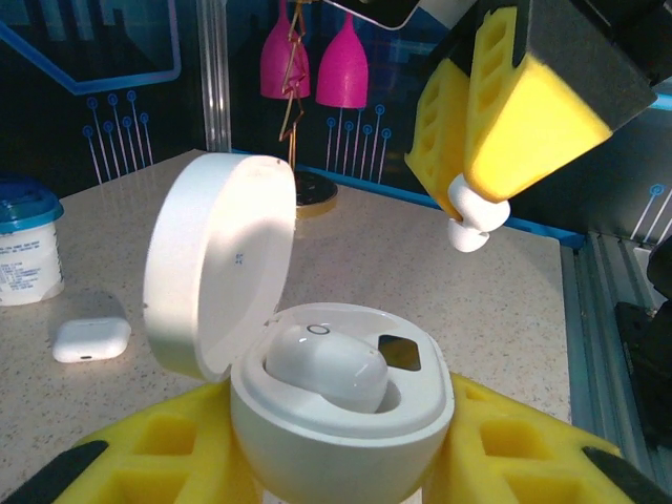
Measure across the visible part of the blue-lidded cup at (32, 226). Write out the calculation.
Real span ~ 12.3 cm
Edge pixels: (32, 179), (32, 301)
Span in pixels = 301 - 179 = 122 px
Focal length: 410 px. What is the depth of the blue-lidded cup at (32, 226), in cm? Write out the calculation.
Distance from the camera = focal length * real span / span in pixels = 410 * 12.3 / 122 = 41.3 cm
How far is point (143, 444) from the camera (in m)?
0.062
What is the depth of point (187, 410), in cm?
6.8
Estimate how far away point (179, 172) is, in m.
0.733
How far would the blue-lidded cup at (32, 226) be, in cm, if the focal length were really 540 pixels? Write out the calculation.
Distance from the camera = focal length * real span / span in pixels = 540 * 12.3 / 122 = 54.4 cm
